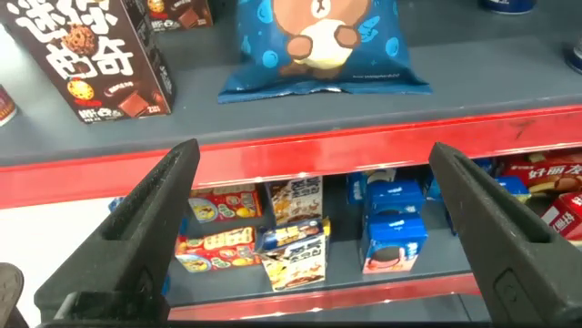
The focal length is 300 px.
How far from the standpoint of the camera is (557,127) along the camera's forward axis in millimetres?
285

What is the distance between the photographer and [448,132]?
278mm

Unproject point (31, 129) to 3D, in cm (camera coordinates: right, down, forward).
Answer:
(-25.3, -3.3, 29.4)

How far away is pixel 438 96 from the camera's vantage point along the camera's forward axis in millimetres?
295

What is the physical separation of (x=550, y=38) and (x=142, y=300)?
0.486 m

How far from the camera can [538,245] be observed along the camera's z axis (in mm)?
74

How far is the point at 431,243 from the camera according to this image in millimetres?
619

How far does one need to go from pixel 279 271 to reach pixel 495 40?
449mm

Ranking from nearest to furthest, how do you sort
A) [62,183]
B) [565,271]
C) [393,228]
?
[565,271], [62,183], [393,228]

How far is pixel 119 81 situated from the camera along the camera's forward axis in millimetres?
266

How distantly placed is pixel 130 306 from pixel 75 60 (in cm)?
25.7

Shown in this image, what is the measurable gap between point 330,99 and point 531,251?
24.1cm

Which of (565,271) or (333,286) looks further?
(333,286)

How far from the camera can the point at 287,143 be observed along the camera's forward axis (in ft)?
0.881

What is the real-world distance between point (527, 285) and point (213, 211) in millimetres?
629

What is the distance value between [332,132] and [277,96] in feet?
0.237

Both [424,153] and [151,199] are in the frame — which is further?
[424,153]

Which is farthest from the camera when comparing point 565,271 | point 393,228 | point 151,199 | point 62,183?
point 393,228

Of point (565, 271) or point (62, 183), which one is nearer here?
point (565, 271)

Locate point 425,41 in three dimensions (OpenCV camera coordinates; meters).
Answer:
(0.165, -0.150, 0.368)

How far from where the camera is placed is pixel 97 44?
0.241m

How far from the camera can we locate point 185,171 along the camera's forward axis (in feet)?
0.360

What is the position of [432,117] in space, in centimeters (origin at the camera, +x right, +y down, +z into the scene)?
(13.3, -4.4, 28.1)
